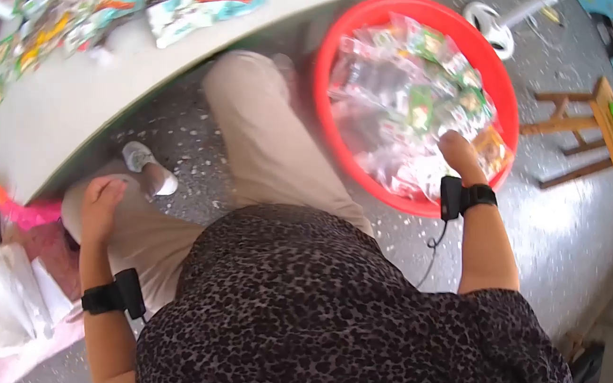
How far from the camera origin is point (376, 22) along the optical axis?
71.0cm

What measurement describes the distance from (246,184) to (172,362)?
299 millimetres

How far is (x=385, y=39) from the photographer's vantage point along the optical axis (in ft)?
2.323

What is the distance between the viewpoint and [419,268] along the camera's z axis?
35.20 inches

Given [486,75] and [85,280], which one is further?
[486,75]

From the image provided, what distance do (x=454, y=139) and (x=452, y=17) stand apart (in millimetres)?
516

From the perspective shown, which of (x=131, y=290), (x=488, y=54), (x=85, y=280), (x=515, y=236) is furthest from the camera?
(x=515, y=236)

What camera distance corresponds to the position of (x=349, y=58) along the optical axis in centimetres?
69.5

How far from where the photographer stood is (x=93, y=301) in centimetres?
29.4

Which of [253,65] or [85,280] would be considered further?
[253,65]

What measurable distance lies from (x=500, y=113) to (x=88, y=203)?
1033 millimetres

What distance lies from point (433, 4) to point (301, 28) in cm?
43.1

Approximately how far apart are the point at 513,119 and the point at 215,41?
849 millimetres

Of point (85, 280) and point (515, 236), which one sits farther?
point (515, 236)

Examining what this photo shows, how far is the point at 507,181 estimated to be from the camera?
0.919m

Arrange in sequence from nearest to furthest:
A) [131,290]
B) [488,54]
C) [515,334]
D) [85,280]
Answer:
1. [515,334]
2. [85,280]
3. [131,290]
4. [488,54]

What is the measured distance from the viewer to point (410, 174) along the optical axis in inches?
27.92

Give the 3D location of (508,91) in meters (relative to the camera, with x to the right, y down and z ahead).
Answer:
(0.626, -0.328, 0.700)

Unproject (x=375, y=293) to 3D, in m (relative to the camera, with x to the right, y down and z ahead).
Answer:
(0.050, 0.073, 0.194)

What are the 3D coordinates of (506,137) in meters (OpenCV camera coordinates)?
(0.611, -0.181, 0.724)

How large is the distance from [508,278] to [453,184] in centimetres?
17.1

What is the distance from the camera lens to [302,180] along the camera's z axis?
40.6 cm

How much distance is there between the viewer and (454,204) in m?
0.407
